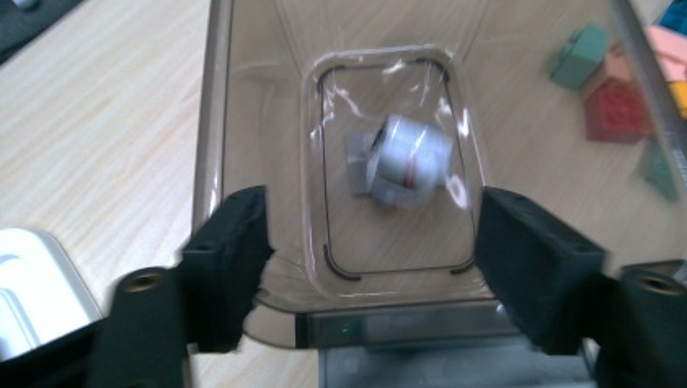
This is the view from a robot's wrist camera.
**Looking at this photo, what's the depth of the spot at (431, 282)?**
Depth: 9.0 inches.

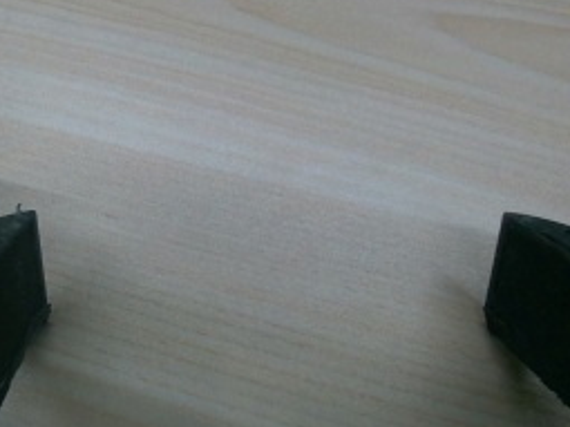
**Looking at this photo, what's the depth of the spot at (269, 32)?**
Depth: 5.3 inches.

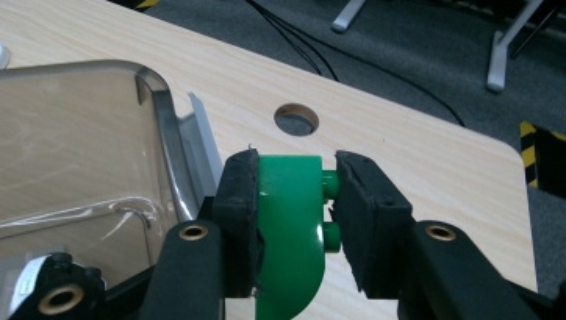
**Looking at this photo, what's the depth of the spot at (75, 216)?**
Depth: 10.5 inches.

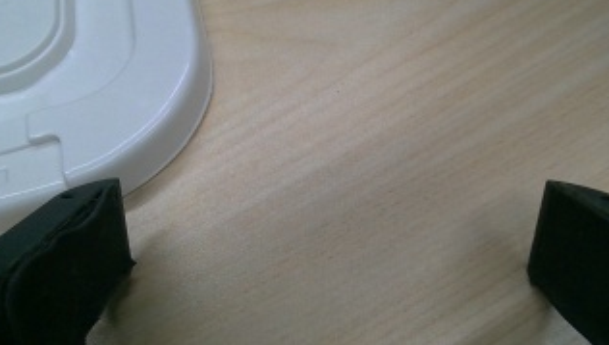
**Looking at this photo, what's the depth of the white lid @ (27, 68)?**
Depth: 4.3 inches.

